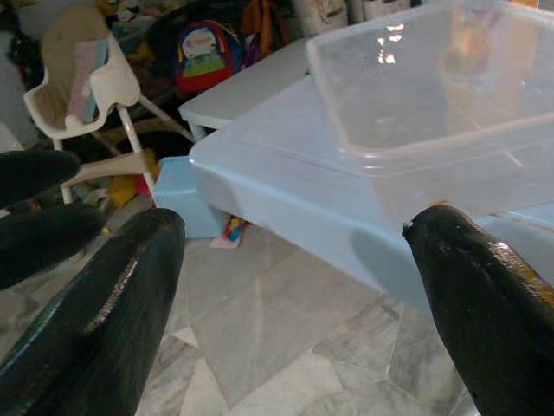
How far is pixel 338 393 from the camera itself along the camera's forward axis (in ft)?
2.617

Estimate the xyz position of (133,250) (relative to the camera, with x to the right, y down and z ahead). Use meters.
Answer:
(-0.029, 0.009, 0.072)

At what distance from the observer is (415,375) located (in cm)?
77.2

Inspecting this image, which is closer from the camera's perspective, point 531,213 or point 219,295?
point 531,213

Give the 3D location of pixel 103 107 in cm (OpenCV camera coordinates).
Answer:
(-62.5, -36.4, 126.8)

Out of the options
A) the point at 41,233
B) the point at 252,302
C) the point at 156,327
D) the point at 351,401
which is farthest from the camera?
the point at 252,302

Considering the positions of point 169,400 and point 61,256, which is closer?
point 61,256

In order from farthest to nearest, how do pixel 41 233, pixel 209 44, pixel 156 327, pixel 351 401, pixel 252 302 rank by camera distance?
1. pixel 209 44
2. pixel 252 302
3. pixel 351 401
4. pixel 41 233
5. pixel 156 327

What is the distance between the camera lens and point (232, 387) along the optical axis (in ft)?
2.886

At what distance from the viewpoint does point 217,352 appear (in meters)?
0.964

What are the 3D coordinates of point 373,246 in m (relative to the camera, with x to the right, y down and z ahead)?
(0.050, 0.020, 0.175)

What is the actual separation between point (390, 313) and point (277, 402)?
0.353 metres

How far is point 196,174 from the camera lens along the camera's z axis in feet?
0.917

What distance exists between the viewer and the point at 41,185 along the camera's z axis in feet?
0.633

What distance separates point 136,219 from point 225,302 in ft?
3.454

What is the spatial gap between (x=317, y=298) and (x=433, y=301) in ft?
3.057

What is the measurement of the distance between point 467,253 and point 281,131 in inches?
8.09

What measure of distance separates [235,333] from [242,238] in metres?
0.385

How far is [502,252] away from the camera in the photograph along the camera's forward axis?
0.070m

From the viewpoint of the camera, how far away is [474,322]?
0.237ft

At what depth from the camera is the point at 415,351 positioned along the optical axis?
2.642 feet

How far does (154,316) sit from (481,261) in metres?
0.071

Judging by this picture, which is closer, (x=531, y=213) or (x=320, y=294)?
(x=531, y=213)
